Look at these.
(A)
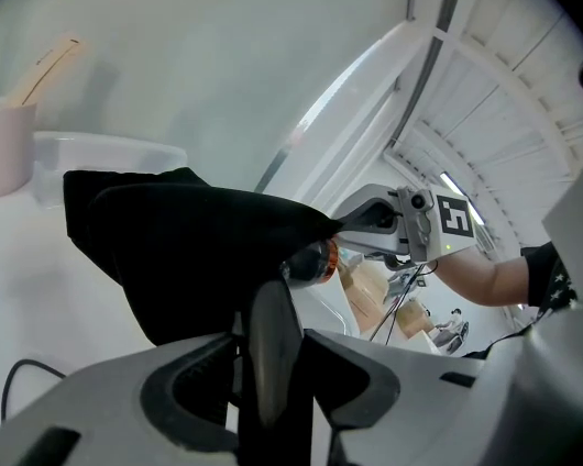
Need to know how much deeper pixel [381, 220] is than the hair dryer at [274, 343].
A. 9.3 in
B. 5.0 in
B
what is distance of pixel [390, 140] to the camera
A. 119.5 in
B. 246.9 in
A
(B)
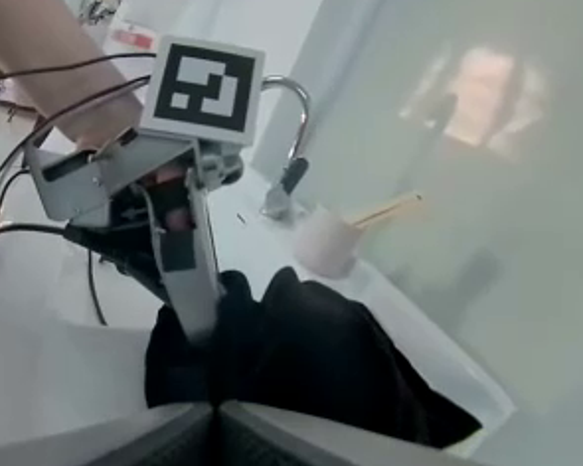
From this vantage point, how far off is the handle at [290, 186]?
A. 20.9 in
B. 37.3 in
A
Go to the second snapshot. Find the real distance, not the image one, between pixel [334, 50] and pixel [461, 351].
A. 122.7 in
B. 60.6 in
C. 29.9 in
C
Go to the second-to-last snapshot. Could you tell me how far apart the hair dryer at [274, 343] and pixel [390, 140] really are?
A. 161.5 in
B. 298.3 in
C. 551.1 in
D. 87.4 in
A
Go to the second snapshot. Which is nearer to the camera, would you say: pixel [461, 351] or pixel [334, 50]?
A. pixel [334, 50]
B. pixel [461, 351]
B
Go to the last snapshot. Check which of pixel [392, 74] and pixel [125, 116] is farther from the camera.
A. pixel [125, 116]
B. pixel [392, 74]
B
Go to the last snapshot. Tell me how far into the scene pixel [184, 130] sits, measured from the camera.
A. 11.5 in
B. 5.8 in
B
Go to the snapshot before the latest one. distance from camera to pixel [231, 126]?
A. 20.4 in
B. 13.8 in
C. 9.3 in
A
